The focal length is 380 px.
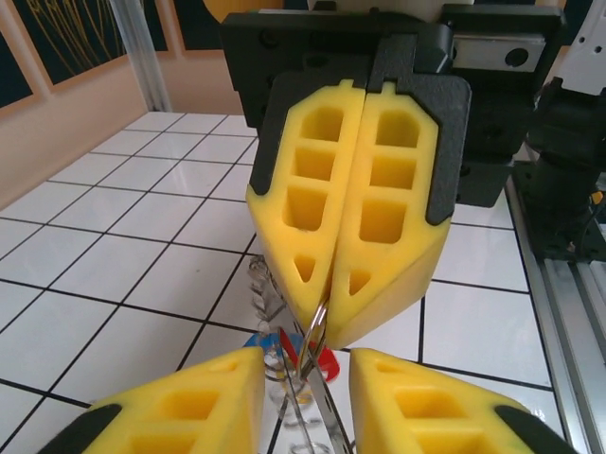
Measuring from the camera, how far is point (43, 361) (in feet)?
1.113

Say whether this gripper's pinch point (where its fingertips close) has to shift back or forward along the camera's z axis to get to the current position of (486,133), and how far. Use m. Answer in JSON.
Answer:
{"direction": "forward", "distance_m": 0.033}

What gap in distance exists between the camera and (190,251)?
445 millimetres

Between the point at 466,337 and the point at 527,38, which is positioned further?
the point at 466,337

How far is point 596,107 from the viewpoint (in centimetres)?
35.0

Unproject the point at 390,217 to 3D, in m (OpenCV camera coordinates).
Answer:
(0.022, -0.003, 0.093)

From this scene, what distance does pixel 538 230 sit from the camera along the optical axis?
417 mm

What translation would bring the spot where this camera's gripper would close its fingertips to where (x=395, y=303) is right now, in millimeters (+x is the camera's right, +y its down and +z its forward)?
(23, -15, 3)

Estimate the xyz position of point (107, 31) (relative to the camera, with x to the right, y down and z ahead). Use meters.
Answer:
(-0.390, -0.398, 0.747)

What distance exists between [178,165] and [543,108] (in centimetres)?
51.0

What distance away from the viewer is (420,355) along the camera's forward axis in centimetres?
31.7

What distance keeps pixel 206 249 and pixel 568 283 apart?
386 mm

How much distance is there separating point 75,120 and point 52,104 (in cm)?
5.0

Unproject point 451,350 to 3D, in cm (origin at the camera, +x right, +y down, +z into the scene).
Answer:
(12.8, 10.4, 31.8)

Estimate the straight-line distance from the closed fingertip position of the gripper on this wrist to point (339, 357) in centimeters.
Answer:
24.2

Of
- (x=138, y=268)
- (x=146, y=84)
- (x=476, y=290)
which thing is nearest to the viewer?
(x=476, y=290)

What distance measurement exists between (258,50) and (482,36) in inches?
2.68

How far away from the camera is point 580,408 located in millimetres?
275

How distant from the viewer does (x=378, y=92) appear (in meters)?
0.098

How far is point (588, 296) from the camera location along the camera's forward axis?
0.352 meters

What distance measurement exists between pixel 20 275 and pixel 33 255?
3.4cm

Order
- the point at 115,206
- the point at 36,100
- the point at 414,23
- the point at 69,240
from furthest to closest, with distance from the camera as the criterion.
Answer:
the point at 36,100, the point at 115,206, the point at 69,240, the point at 414,23

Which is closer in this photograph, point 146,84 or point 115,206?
point 115,206

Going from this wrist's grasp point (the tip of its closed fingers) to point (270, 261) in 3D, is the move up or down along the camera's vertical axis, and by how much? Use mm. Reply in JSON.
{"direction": "up", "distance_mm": 26}

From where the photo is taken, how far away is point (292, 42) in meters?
0.114

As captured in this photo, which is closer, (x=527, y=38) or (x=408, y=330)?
(x=527, y=38)
